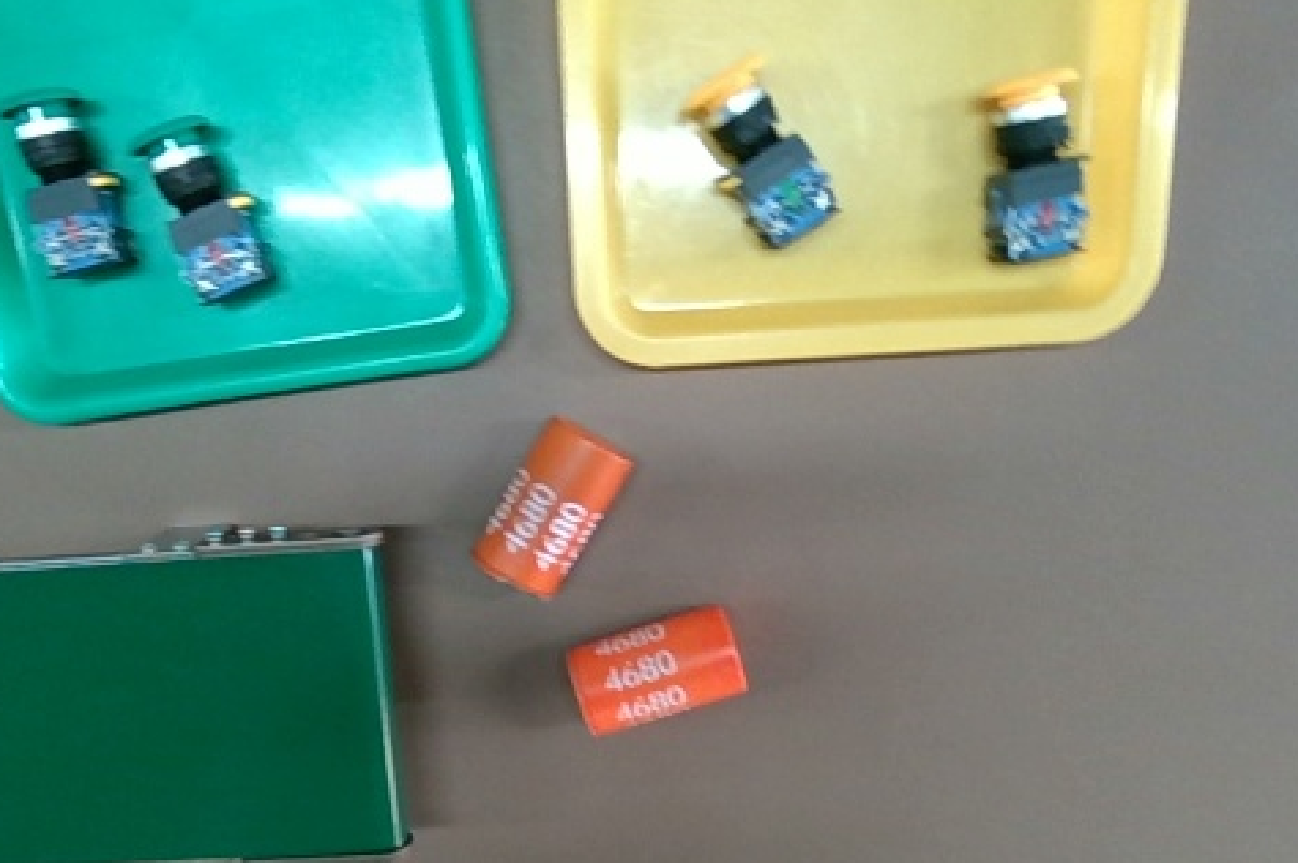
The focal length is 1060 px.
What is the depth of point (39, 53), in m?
0.488
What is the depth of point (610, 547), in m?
0.543
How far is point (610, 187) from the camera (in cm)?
48.6
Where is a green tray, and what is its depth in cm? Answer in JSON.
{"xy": [318, 42], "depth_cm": 48.4}
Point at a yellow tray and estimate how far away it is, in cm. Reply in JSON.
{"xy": [889, 28], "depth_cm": 47.5}
